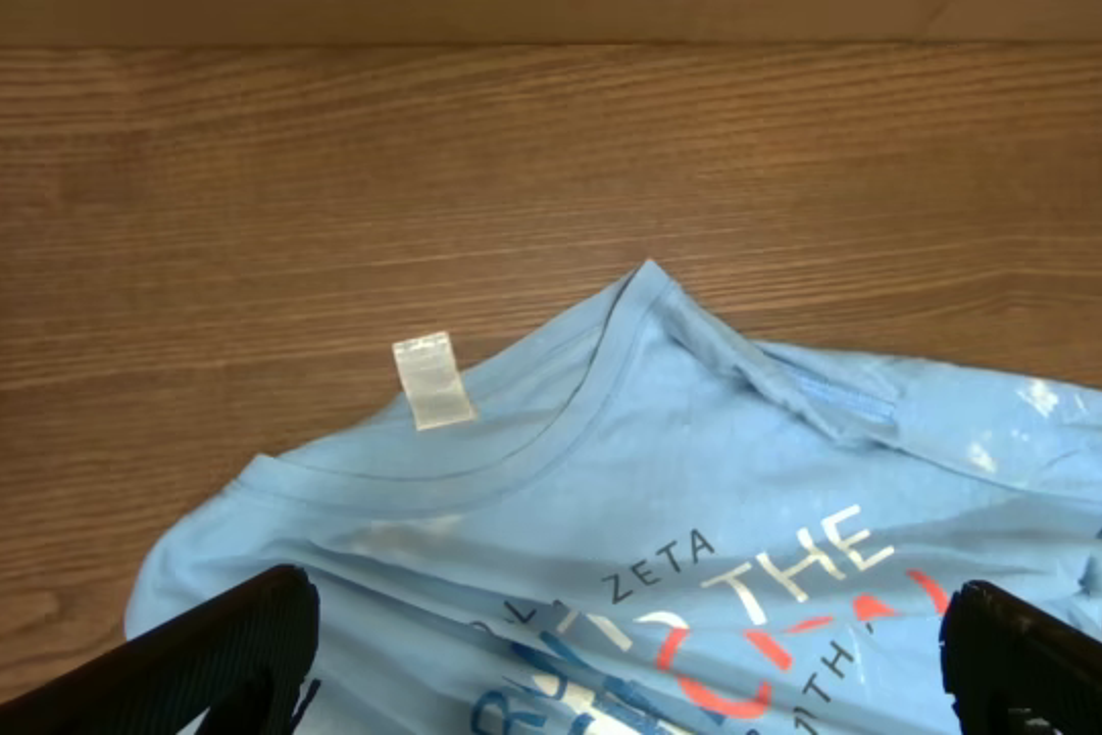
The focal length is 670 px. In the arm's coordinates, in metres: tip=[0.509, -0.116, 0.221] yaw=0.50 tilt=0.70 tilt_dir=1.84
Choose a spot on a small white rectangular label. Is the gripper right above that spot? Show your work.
Small white rectangular label: pixel (425, 358)
Spot straight below the gripper: (541, 545)
Offset right in the picture ≈ -0.059 m
Offset up in the picture ≈ 0.088 m
Picture right, in the arm's axes = (cos(yaw), sin(yaw)) = (cos(0.50), sin(0.50)) = (0.878, 0.479)
Picture up, in the arm's axes = (-sin(yaw), cos(yaw)) = (-0.479, 0.878)
Move = offset right × picture right + offset up × picture up = -0.059 × (0.878, 0.479) + 0.088 × (-0.479, 0.878) = (-0.094, 0.049) m
Goal = tip + move = (0.509, -0.116) + (-0.094, 0.049) = (0.415, -0.067) m
Distance to move = √((-0.094)² + 0.049²) = 0.106 m
Lined up (within 0.02 m)? 0.106 ≥ 0.02, so no
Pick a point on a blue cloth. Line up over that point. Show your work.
Blue cloth: pixel (662, 554)
Spot straight below the gripper: (541, 545)
Offset right in the picture ≈ 0.057 m
Offset up in the picture ≈ -0.004 m
Picture right, in the arm's axes = (cos(yaw), sin(yaw)) = (cos(0.50), sin(0.50)) = (0.878, 0.479)
Picture up, in the arm's axes = (-sin(yaw), cos(yaw)) = (-0.479, 0.878)
Move = offset right × picture right + offset up × picture up = 0.057 × (0.878, 0.479) + (-0.004) × (-0.479, 0.878) = (0.052, 0.024) m
Goal = tip + move = (0.509, -0.116) + (0.052, 0.024) = (0.561, -0.092) m
Distance to move = √(0.052² + 0.024²) = 0.057 m
Lined up already (within 0.02 m)? 0.057 ≥ 0.02, so no
